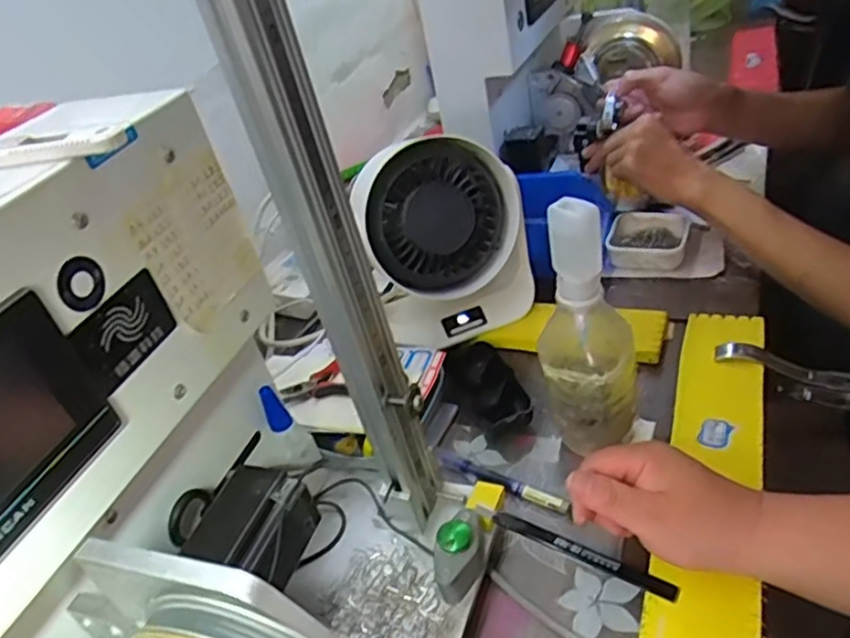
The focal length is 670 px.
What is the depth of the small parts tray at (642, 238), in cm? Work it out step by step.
Opposite edges: (605, 242), (687, 241)
Real span: about 8.7 cm
Apparent span = sqrt((687 - 605)^2 + (242 - 241)^2) = 82 px
Depth = focal length * real span / apparent span = 670 * 8.7 / 82 = 71.1 cm
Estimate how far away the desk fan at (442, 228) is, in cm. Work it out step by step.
Opposite edges: (412, 138), (475, 337)
Real span: about 19.9 cm
Apparent span = sqrt((475 - 412)^2 + (337 - 138)^2) = 209 px
Depth = focal length * real span / apparent span = 670 * 19.9 / 209 = 63.8 cm
